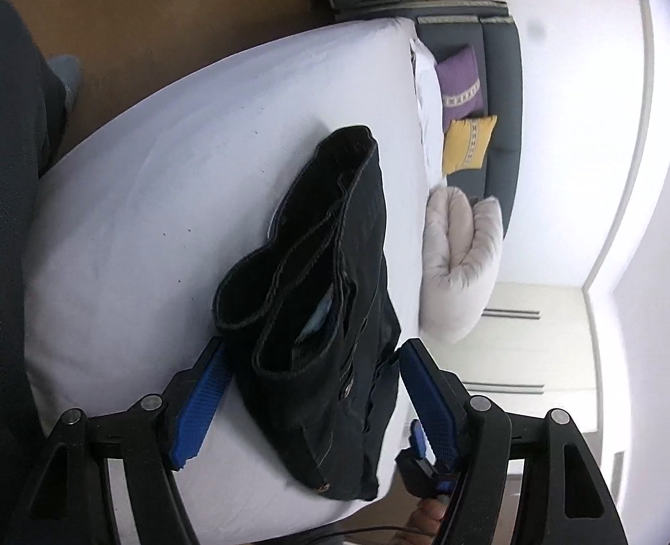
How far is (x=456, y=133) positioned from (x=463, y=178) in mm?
448

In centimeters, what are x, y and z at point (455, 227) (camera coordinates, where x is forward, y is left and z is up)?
(139.9, -60.5, 22.3)

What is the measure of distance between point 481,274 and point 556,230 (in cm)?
156.0

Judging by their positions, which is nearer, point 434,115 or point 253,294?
point 253,294

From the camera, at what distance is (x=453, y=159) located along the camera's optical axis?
1673 millimetres

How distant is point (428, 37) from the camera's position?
1.289 metres

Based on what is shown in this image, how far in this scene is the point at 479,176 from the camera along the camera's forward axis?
73.03 inches

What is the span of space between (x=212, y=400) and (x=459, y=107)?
1776mm

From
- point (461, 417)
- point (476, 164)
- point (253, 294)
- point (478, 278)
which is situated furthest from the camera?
point (476, 164)

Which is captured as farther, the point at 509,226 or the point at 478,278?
the point at 509,226

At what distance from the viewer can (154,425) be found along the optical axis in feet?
0.194

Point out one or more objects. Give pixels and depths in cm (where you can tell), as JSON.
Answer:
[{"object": "rolled beige quilt", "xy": [460, 263], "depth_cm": 125.5}, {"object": "grey headboard", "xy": [504, 98], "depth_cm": 138.6}, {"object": "white bed", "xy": [155, 205]}]

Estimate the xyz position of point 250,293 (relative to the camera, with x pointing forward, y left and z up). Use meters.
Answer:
(0.123, 0.036, -0.009)

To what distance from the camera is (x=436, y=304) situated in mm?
1269

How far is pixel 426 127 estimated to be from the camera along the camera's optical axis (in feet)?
4.442

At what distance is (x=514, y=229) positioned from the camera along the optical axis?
2173mm

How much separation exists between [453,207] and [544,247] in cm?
142.7

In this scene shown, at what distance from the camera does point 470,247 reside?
4.283 ft
